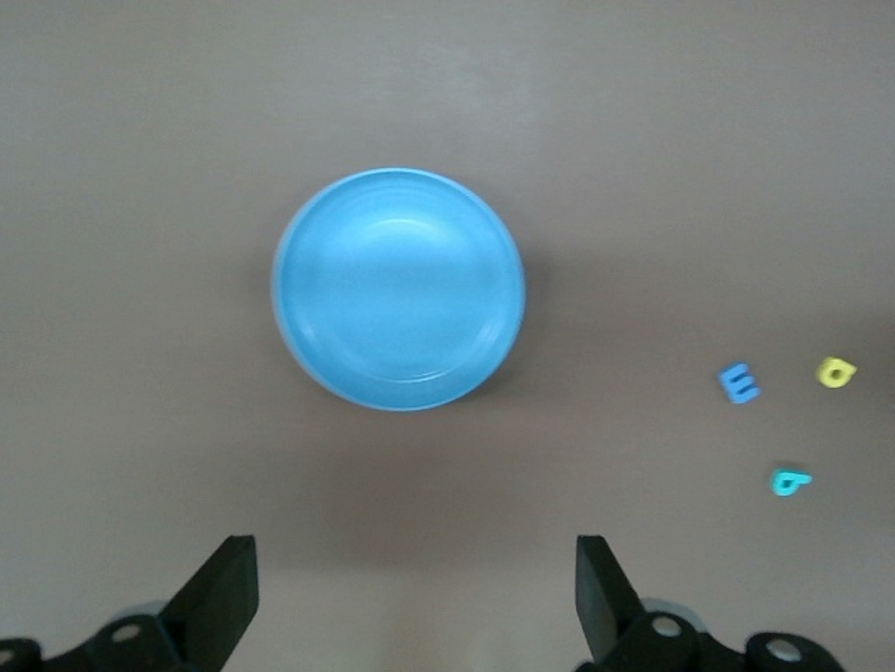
lateral offset of the blue plate at (x=399, y=290) from the gripper fingers? Give it in millimetres.
left by 34
What's the depth of the blue plate at (x=399, y=290) in this frame? Give it in millimetres.
450
